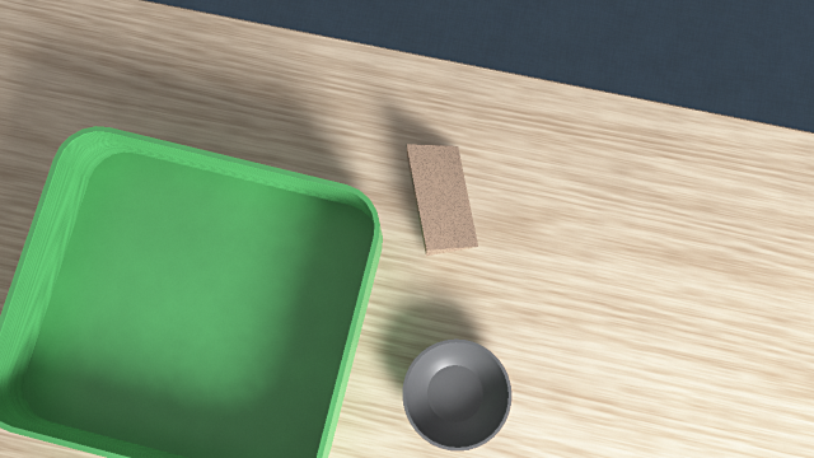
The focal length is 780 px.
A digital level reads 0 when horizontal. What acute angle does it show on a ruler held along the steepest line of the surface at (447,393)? Approximately 0°.
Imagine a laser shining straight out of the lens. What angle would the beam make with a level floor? Approximately 80°.
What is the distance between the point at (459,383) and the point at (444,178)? Approximately 19 centimetres.
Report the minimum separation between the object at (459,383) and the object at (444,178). Approximately 8 centimetres.
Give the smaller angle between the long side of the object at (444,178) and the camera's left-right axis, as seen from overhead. Approximately 80°.
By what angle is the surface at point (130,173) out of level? Approximately 0°.
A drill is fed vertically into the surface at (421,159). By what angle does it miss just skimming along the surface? Approximately 53°.
